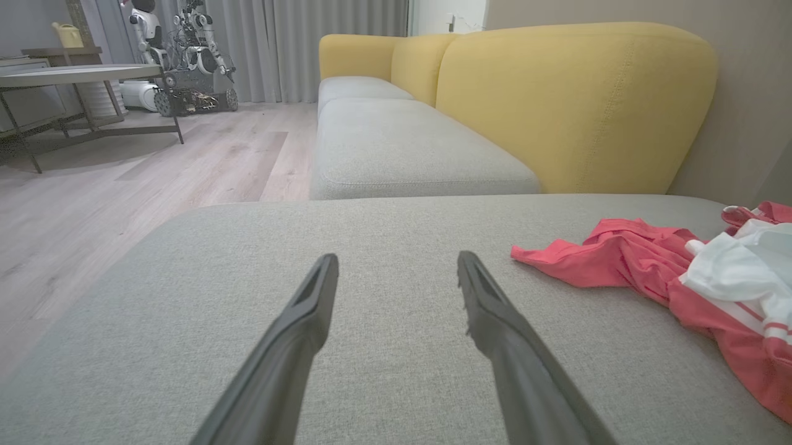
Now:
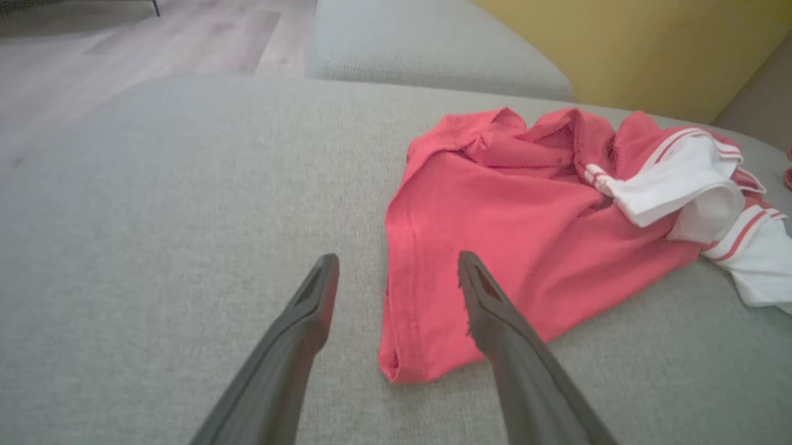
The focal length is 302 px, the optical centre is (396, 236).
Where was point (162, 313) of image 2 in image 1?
[206, 412]
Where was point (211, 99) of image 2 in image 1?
[237, 228]
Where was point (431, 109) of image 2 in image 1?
[412, 218]
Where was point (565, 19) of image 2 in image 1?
[521, 123]
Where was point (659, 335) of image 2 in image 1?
[612, 396]
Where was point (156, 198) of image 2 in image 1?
[198, 317]
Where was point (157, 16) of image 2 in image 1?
[181, 143]
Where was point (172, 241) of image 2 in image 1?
[212, 352]
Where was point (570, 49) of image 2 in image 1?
[529, 146]
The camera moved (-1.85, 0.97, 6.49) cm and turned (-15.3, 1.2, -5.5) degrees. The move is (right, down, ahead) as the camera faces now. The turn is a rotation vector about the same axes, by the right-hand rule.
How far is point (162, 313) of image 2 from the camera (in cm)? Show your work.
In image 1: (206, 412)
Lens distortion: small
Corrected for the turn = (206, 412) rotated by (15.3, -1.2, 5.5) degrees = (206, 301)
Shift in x = 206 − 162 = 44 px
Pixels from centre = 206 − 396 = -190 px
Depth = (focal length × move right − pixels from centre × move ahead) ÷ shift = (302 × (-1.85) − (-190) × 6.49) ÷ 44 = (-558.7 − (-1233.1)) ÷ 44 = 674.4 ÷ 44 = 15.3 cm
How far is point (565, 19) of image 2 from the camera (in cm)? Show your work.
In image 1: (521, 123)
Lens distortion: too large to triangulate
Estimated depth ≈ 71.1 cm
